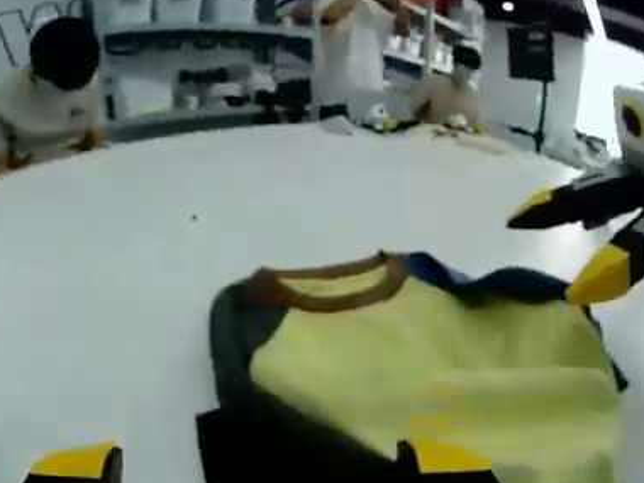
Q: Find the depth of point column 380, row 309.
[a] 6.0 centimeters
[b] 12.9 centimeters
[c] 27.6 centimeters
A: [c]
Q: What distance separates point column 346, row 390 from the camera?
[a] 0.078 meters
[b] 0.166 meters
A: [b]
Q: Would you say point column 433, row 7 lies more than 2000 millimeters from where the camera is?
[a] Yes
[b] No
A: [a]
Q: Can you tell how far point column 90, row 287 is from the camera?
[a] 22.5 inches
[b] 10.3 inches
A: [b]
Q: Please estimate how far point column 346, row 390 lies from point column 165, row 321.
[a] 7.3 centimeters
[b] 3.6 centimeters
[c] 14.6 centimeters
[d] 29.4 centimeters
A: [c]
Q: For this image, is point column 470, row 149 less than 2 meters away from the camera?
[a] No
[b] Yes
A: [b]
